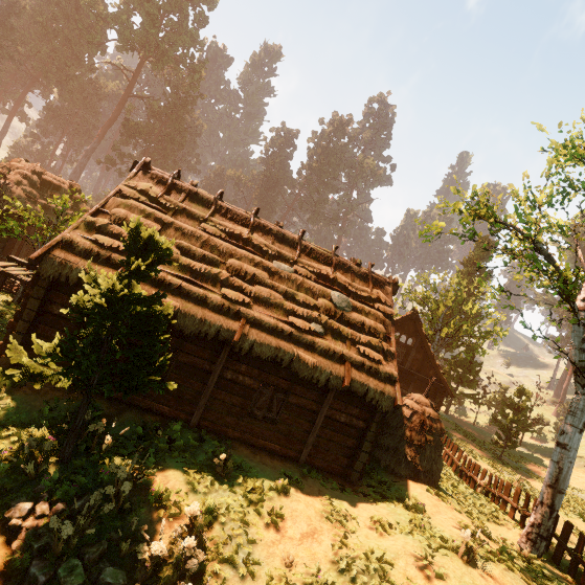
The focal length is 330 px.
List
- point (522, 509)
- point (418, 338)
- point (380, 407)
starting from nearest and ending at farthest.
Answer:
point (380, 407)
point (522, 509)
point (418, 338)

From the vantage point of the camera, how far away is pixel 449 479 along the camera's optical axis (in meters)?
15.9

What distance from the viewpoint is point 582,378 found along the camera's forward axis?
11194 mm

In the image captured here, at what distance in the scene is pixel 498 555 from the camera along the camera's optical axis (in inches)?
381

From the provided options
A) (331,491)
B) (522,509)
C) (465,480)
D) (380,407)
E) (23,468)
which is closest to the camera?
(23,468)

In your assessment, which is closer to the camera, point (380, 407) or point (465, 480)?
point (380, 407)

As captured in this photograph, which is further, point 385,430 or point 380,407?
point 385,430

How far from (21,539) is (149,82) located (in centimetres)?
9362

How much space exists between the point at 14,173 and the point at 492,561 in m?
31.9

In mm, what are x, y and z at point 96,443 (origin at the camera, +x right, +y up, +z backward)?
(-5241, -4033, -9171)

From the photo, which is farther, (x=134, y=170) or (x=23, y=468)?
(x=134, y=170)

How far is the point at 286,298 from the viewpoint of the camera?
12803mm

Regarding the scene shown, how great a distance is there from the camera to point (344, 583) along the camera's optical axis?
24.8 ft

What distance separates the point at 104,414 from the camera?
33.8 ft

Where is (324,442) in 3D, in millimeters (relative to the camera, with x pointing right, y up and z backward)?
(1170, -5340, -12053)

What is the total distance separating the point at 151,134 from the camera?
191ft

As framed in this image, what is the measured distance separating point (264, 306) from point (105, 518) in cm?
714

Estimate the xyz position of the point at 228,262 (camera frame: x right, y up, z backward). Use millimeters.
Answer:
(-2375, 1146, -12542)

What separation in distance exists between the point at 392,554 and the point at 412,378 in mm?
18016

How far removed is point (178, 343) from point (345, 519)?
7154mm

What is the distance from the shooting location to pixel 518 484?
67.0 ft

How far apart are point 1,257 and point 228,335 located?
53.1 feet

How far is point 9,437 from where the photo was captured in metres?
8.47
